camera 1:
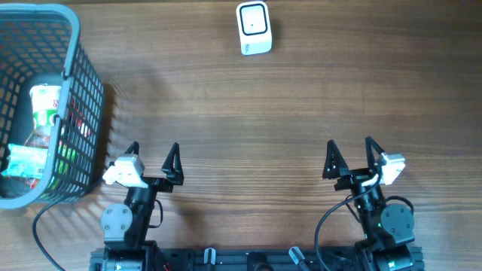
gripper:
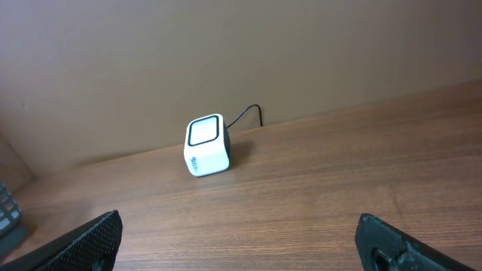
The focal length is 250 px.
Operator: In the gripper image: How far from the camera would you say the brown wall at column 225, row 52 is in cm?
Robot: 57.1cm
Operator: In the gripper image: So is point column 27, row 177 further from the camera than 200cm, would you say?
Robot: no
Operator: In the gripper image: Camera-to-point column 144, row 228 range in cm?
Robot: 42.2cm
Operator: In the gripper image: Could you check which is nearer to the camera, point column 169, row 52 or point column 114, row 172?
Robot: point column 169, row 52
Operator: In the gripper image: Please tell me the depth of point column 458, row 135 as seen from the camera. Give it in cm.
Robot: 38.0cm
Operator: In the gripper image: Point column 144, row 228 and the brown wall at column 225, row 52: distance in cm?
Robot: 40.8cm
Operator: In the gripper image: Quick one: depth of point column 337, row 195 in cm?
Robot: 35.0cm
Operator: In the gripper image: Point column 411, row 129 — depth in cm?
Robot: 42.9cm
